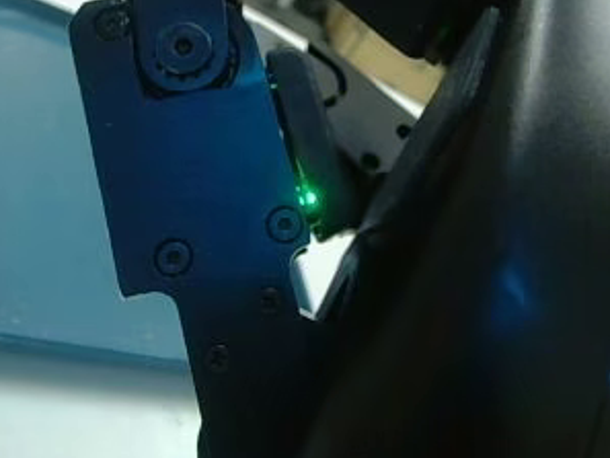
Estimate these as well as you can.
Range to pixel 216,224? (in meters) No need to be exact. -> around 0.08m
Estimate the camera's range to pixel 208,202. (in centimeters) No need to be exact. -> around 8cm
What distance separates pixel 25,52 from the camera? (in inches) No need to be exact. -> around 12in
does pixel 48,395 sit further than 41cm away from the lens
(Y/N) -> N
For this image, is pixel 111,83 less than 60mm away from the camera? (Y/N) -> N
